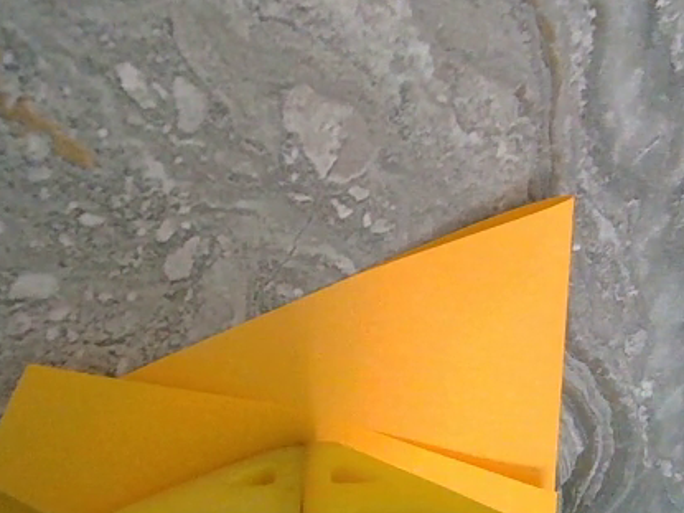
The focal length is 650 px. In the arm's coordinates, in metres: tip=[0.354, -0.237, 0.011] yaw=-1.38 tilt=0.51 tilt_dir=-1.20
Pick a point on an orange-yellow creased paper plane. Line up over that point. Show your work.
Orange-yellow creased paper plane: pixel (422, 365)
Spot straight below the gripper: (295, 478)
Gap right in the image ~ 0.018 m
Gap up in the image ~ 0.016 m
Image right, in the arm's axes = (cos(yaw), sin(yaw)) = (cos(-1.38), sin(-1.38)) = (0.190, -0.982)
Image up, in the arm's axes = (-sin(yaw), cos(yaw)) = (0.982, 0.190)
Move = gap right * image right + gap up * image up = 0.018 * (0.190, -0.982) + 0.016 * (0.982, 0.190) = (0.019, -0.015) m
New position = tip + move = (0.354, -0.237) + (0.019, -0.015) = (0.373, -0.252) m
Length of the move = sqrt(0.019**2 + (-0.015)**2) = 0.024 m
Lined up already (within 0.02 m)? 0.024 >= 0.02, so no
